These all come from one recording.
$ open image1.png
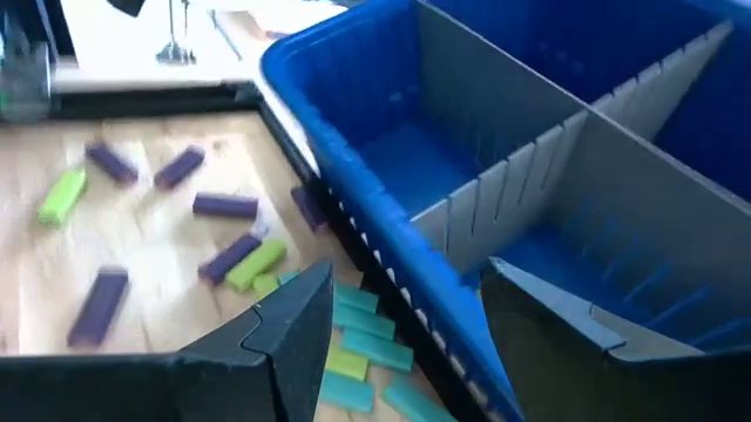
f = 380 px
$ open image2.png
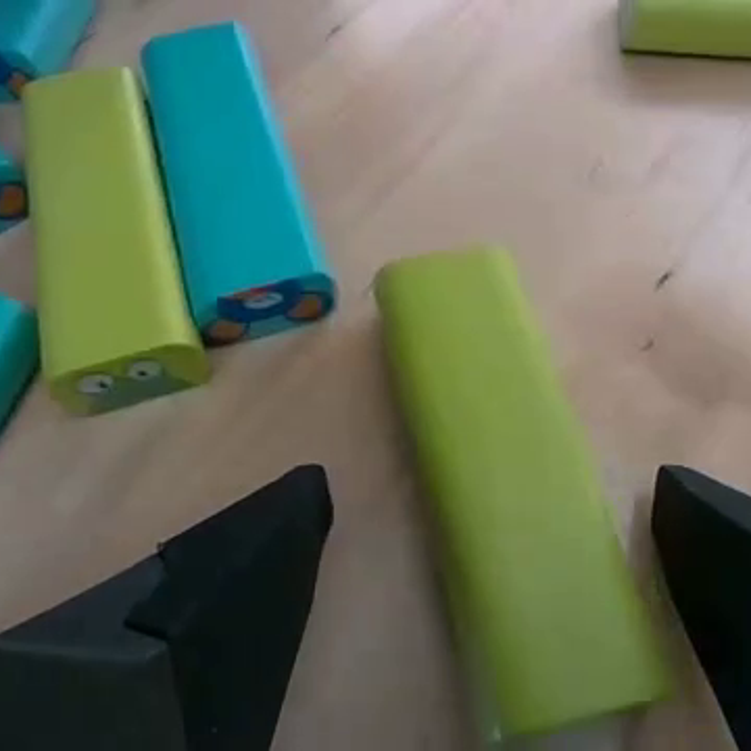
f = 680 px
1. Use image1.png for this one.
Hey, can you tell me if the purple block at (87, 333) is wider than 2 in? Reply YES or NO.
NO
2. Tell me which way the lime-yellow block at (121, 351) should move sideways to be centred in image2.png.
Right
